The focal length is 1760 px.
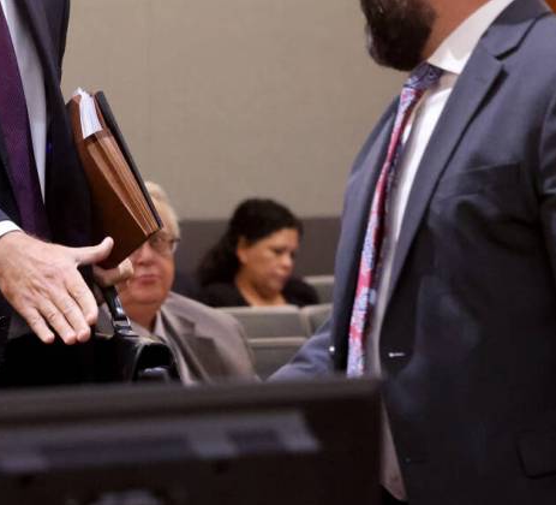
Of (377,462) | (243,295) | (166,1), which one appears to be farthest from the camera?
(166,1)

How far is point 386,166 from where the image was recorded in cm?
227

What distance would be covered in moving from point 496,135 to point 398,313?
26cm

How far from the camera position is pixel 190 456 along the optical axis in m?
0.91

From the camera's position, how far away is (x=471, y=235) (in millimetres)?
2136

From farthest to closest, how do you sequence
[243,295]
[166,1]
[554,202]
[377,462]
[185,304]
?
[166,1] → [243,295] → [185,304] → [554,202] → [377,462]

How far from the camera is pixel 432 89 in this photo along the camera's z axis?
2298 millimetres

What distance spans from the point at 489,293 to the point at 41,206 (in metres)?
0.62

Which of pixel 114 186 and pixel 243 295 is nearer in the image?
pixel 114 186

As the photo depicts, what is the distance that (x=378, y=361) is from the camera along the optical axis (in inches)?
89.3

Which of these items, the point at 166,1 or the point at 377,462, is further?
the point at 166,1

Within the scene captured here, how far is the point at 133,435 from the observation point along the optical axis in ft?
2.96

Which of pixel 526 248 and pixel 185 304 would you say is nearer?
pixel 526 248

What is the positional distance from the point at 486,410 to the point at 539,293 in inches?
6.1

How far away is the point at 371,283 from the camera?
2269mm

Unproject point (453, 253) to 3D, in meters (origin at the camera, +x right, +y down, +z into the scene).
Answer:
(0.21, 0.00, 2.15)

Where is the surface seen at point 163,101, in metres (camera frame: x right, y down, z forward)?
(-0.55, -0.73, 8.52)

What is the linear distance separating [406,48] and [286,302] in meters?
4.82

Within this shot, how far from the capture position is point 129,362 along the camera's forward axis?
2.19 meters

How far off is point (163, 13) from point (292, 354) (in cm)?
387

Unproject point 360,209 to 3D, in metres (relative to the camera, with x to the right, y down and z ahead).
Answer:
(0.11, -0.06, 2.33)

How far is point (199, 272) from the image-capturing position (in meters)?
7.07

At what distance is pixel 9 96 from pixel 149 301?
2107 mm
